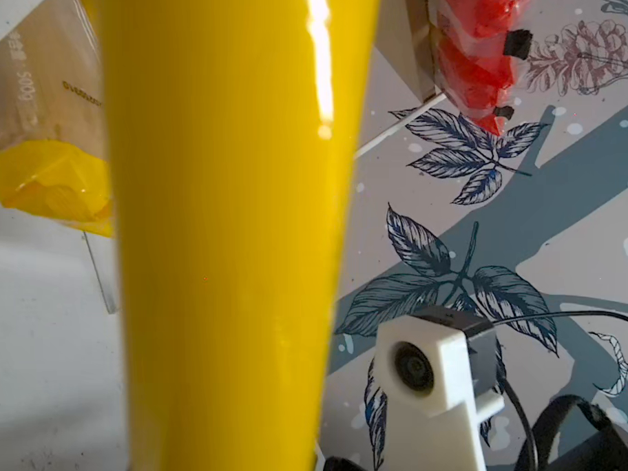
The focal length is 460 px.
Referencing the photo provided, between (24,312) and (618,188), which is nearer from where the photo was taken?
(24,312)

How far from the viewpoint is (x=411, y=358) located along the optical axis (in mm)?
227

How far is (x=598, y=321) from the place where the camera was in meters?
0.727

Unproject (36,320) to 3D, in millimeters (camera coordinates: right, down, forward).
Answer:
(-211, 62, 329)

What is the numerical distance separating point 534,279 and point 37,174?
738mm

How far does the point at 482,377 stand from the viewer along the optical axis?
23.2cm

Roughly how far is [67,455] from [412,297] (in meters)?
0.584

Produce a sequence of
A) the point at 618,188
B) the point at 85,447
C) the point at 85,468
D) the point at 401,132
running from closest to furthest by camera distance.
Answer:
the point at 85,468 → the point at 85,447 → the point at 618,188 → the point at 401,132

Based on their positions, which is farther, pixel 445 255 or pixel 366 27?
pixel 445 255

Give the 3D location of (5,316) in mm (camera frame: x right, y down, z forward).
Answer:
(-219, 56, 302)

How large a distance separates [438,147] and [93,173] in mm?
732

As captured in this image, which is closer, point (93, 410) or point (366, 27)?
point (366, 27)

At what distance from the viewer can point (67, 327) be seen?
356 millimetres

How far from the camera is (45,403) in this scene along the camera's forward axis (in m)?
0.306

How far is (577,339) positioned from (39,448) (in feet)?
2.223

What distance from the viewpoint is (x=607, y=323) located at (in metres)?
0.724

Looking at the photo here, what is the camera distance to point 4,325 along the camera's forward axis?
0.299 meters

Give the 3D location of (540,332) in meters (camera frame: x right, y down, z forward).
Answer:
(0.296, 0.117, 0.744)

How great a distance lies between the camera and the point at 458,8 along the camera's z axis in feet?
0.743

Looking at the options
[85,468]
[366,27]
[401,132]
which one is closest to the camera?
[366,27]

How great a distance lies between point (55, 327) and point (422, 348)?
0.910 feet

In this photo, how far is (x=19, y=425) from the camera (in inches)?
10.93

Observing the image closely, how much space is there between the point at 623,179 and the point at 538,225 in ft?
0.380
